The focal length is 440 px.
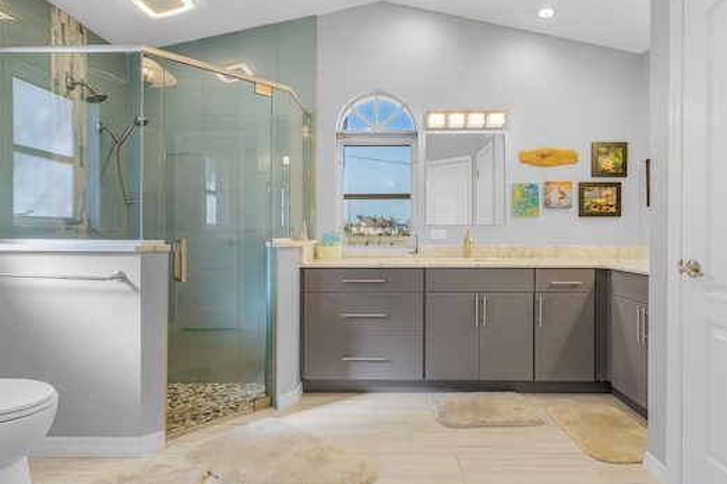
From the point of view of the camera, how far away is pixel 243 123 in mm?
2724

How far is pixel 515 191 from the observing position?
3.40 metres

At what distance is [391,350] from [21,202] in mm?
2241

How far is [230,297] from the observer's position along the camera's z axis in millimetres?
2799

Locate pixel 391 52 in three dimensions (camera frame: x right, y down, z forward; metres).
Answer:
(0.23, -1.52, 3.45)

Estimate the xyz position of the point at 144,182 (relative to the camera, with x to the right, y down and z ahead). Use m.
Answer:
(-1.09, -0.30, 2.27)

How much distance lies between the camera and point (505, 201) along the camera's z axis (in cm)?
343

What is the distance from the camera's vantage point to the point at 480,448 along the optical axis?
2230 millimetres

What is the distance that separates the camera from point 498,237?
3452 mm

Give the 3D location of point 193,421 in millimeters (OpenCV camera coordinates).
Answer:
(-924, 982, 2533)

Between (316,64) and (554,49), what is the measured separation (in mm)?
1901

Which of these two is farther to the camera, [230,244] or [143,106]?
[230,244]

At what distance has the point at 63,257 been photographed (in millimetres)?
2243

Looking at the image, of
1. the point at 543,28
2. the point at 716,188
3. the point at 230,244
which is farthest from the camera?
the point at 543,28

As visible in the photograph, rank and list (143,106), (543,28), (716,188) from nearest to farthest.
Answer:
(716,188) < (143,106) < (543,28)

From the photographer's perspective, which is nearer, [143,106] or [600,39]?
[143,106]

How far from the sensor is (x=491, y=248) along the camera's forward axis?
3.44 metres

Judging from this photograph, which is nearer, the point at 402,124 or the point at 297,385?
the point at 297,385

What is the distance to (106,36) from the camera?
10.4ft

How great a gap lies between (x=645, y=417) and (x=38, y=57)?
3874 mm

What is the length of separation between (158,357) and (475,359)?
1.89 m

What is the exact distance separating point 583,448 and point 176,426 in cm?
211

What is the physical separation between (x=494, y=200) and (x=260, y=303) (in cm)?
192
